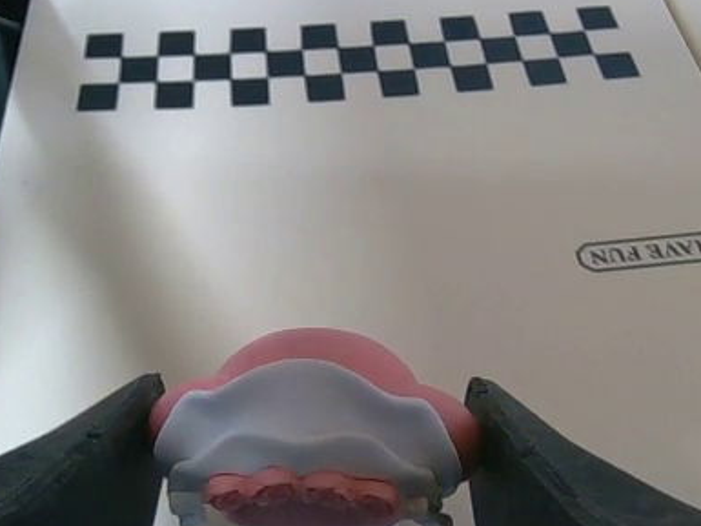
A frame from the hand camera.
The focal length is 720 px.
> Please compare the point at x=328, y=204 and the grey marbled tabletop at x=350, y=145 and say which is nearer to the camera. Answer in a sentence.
I don't see the grey marbled tabletop anywhere in the frame.
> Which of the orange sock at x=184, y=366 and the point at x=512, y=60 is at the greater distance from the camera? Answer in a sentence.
This image doesn't seem to have an orange sock in it.
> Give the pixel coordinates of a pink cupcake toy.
x=312, y=445
